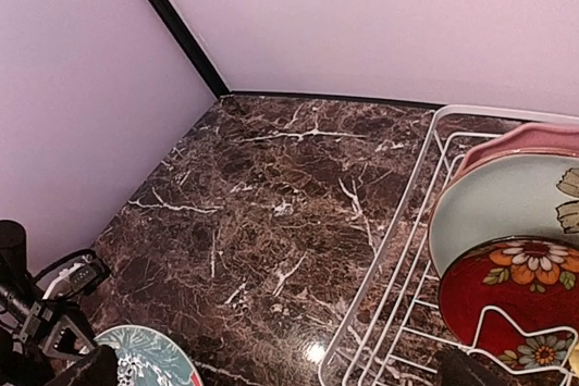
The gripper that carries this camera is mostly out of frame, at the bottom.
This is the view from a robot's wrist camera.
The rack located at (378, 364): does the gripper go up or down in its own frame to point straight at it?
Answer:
down
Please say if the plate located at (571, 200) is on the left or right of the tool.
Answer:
right
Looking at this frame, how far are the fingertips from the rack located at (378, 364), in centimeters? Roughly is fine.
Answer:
29
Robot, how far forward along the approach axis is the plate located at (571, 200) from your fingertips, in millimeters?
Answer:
112
